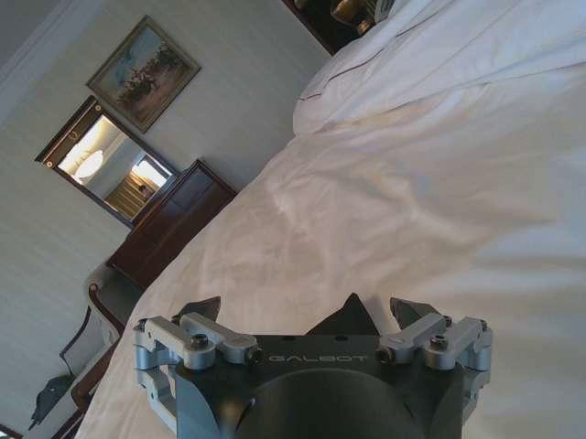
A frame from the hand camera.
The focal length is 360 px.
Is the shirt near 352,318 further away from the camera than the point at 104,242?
no

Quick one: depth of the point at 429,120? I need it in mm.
532 millimeters

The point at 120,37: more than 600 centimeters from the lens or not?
no

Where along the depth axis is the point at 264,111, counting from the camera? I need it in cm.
331.8 centimeters

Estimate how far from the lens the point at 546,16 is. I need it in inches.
13.3 inches

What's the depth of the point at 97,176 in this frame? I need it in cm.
314.2 centimeters

